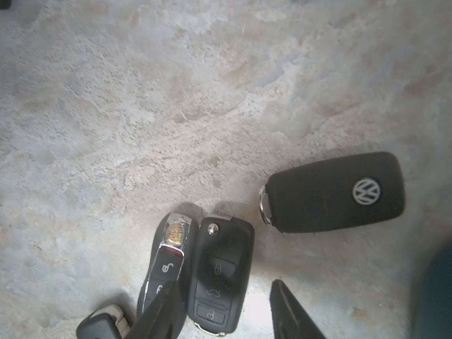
Along the gripper's pointing direction, would the black car key at pixel (223, 252) lie beyond a 3.8 centimetres advance? Yes or no?
=> No.
Operator question: how far should I jog the arm left/right and up/down to center on the flip car key at pixel (343, 192) (centimetres)? A rough figure will do.
=> Right by 6 centimetres, up by 4 centimetres.
How far is the flip car key at pixel (343, 192) beyond where the jaws currently end, along the gripper axis (centimetres)? A rough figure will do.
=> ~2 centimetres.
